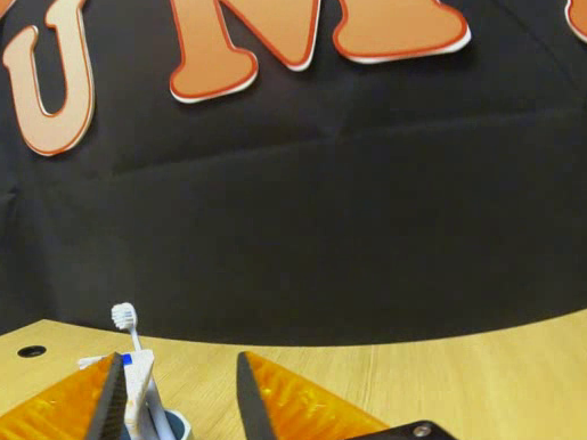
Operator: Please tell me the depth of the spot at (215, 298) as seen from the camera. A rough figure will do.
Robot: Approximately 53cm
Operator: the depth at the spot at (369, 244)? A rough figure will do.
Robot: Approximately 45cm
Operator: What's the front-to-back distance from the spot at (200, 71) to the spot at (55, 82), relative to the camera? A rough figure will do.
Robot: Approximately 8cm
